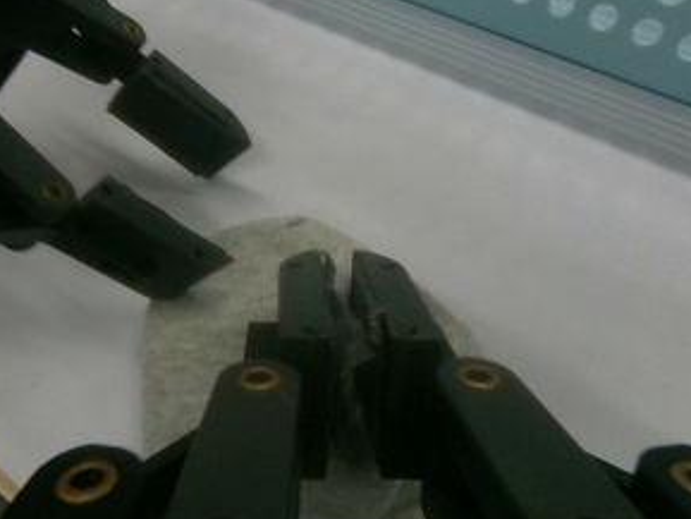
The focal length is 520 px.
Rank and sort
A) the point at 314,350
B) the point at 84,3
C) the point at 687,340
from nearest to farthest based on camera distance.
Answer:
the point at 314,350, the point at 84,3, the point at 687,340

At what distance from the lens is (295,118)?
0.641ft

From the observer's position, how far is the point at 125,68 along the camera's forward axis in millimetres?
150

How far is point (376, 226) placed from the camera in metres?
0.173

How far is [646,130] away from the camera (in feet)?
0.648

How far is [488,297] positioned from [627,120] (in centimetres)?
9.3

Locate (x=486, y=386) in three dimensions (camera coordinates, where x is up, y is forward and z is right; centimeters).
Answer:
(-1.6, 6.9, 1.8)

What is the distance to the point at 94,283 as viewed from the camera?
0.159m

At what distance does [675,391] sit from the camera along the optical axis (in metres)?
0.151

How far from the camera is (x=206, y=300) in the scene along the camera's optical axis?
12.9cm

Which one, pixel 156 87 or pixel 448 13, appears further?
pixel 448 13

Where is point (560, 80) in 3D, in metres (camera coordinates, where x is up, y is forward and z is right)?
(0.069, 0.208, 0.081)

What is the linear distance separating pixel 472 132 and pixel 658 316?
84 millimetres

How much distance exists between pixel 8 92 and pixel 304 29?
126 mm

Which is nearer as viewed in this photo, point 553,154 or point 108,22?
point 108,22

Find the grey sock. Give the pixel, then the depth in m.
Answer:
[192, 331], 0.121 m

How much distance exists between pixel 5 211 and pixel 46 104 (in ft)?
0.370

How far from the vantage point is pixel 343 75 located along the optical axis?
0.680 ft
